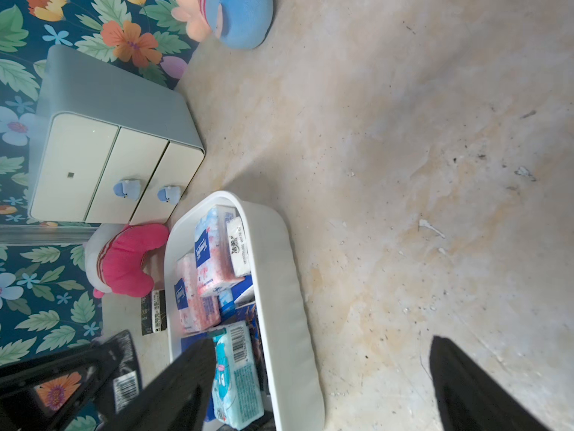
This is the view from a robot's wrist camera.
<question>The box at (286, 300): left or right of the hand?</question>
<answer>left</answer>
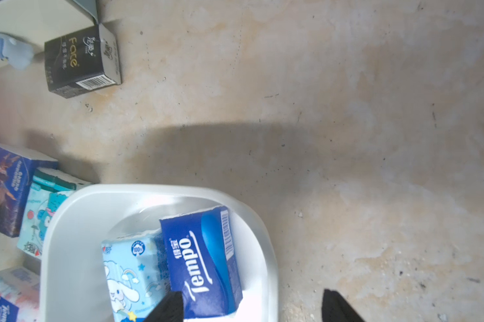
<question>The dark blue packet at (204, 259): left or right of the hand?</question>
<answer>left</answer>
